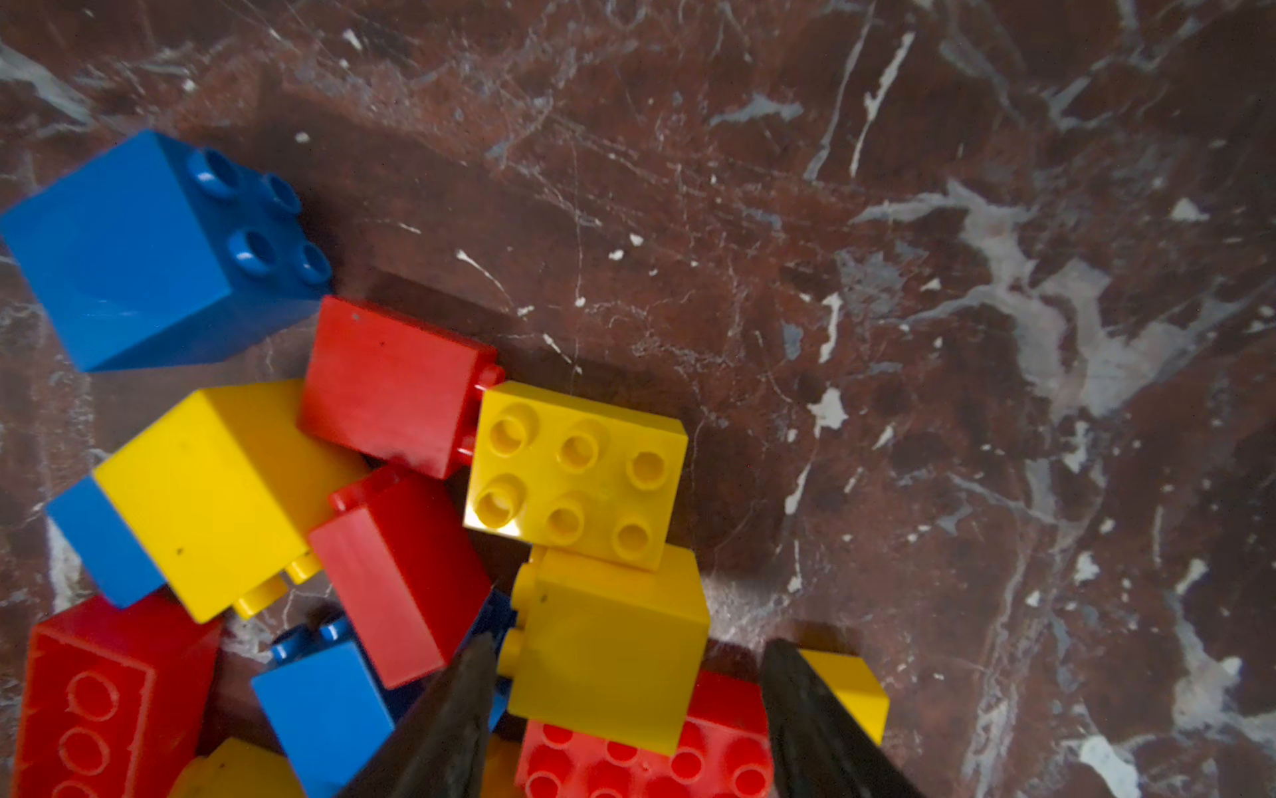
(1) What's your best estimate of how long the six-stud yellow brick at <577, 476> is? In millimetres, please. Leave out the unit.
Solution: 47
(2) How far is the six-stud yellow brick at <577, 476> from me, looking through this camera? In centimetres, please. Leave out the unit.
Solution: 10.4
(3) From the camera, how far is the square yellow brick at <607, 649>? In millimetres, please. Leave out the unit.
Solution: 95
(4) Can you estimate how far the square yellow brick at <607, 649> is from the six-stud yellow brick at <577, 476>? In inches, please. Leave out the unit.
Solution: 1.4
